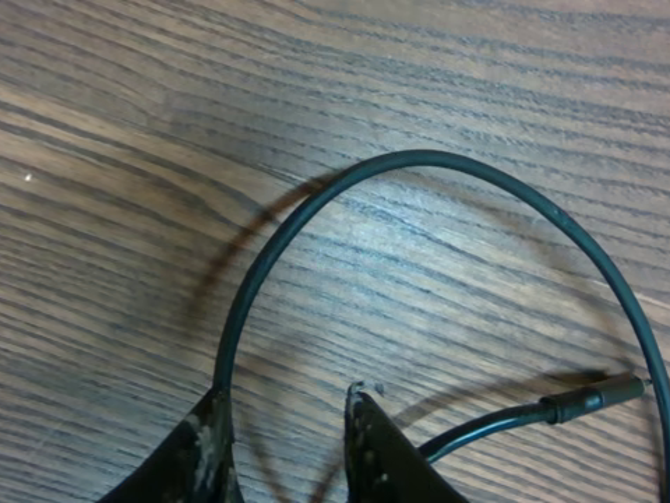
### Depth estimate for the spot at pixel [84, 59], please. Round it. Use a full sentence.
The spot at pixel [84, 59] appears at a camera distance of 12 cm.

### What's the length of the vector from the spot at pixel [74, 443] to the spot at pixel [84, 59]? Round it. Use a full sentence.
A straight line from the spot at pixel [74, 443] to the spot at pixel [84, 59] would be 11 cm long.

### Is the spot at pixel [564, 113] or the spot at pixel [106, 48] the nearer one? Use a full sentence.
Between the spot at pixel [564, 113] and the spot at pixel [106, 48], the one that comes first in depth is the spot at pixel [106, 48].

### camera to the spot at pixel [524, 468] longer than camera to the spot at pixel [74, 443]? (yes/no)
Yes.

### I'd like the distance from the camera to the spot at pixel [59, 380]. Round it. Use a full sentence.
Measured from the camera, the spot at pixel [59, 380] is 12 cm away.

